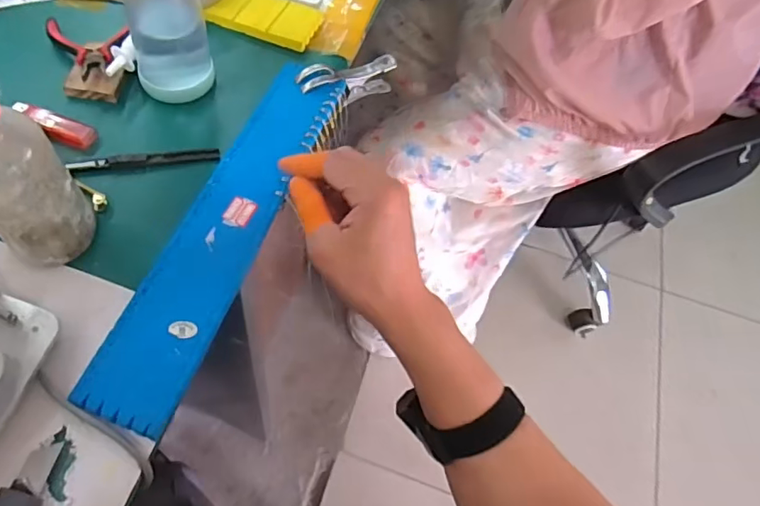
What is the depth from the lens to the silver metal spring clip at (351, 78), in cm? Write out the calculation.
Opposite edges: (295, 81), (397, 67)
Physical span across the view ≈ 10.2 cm
Apparent span = √((397 - 295)² + (81 - 67)²) = 103 px
Focal length ≈ 540 px
Distance from the camera = focal length × physical span / apparent span = 540 × 10.2 / 103 = 53.5 cm
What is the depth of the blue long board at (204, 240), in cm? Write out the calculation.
Opposite edges: (327, 84), (121, 427)
Physical span across the view ≈ 32.0 cm
Apparent span = √((327 - 121)² + (427 - 84)²) = 400 px
Distance from the camera = focal length × physical span / apparent span = 540 × 32.0 / 400 = 43.2 cm
